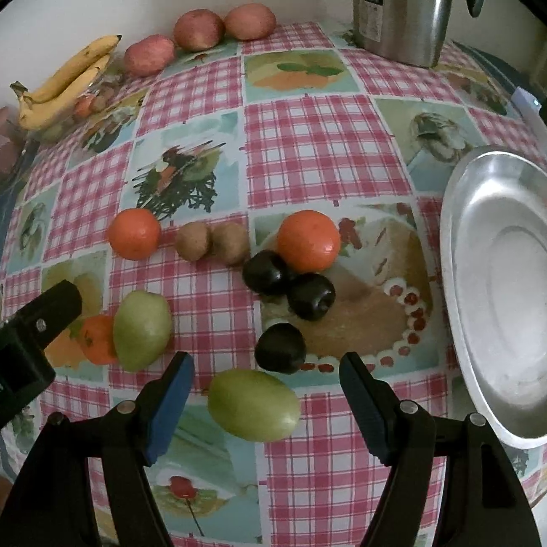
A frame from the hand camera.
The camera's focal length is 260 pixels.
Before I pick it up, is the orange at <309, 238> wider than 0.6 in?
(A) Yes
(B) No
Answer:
(A)
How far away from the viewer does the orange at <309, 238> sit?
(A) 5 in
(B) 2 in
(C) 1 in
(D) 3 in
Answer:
(A)
